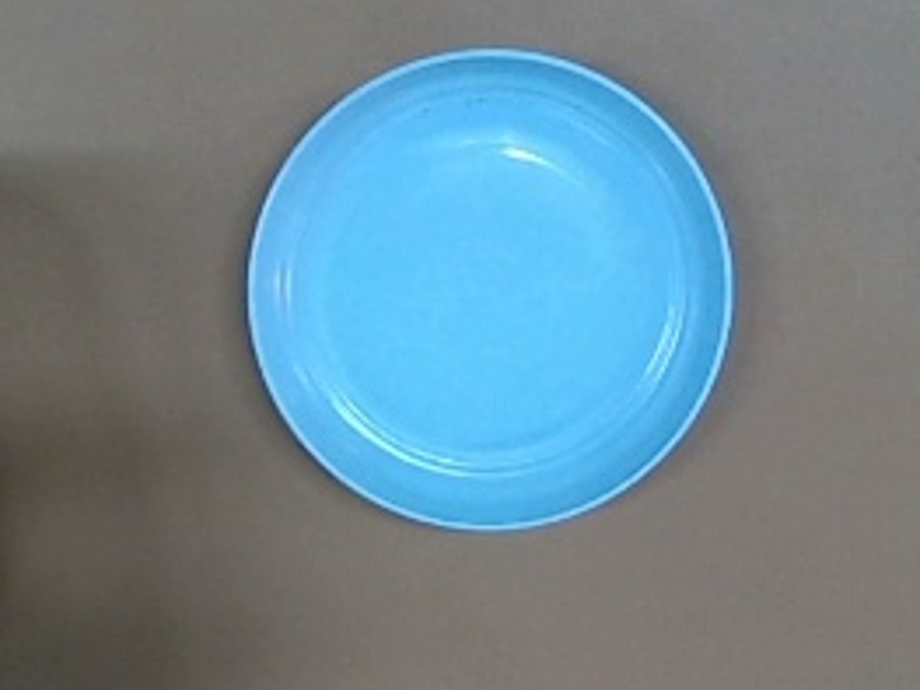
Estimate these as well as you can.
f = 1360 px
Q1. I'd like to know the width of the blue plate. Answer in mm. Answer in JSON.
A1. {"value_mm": 199}

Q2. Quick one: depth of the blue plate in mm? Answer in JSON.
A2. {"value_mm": 575}

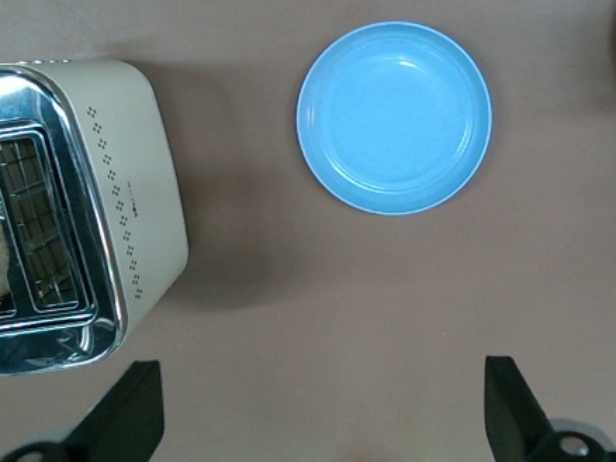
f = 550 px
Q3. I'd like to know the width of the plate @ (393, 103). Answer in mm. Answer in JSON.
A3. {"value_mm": 200}

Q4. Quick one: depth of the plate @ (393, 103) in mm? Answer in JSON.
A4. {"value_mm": 571}

